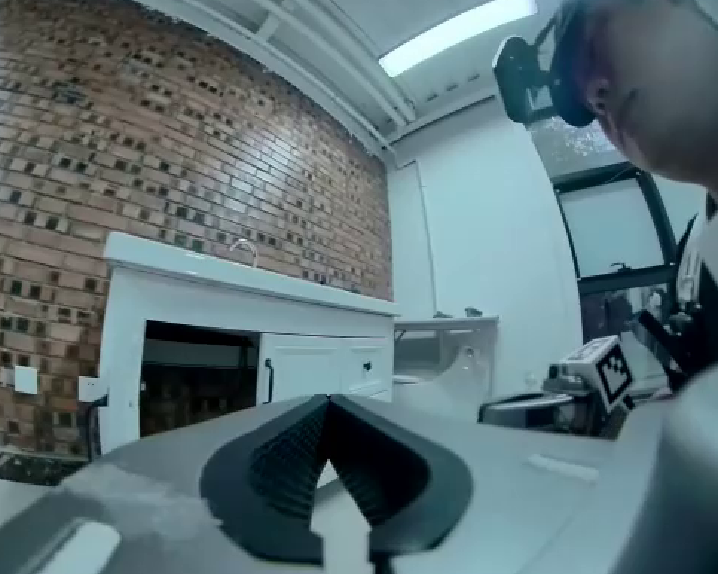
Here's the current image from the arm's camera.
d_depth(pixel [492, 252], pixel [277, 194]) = 0.61 m
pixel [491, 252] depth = 1.73 m
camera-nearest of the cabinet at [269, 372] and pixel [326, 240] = the cabinet at [269, 372]
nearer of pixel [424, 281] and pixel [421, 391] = pixel [421, 391]
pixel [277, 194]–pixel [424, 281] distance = 1.42 m
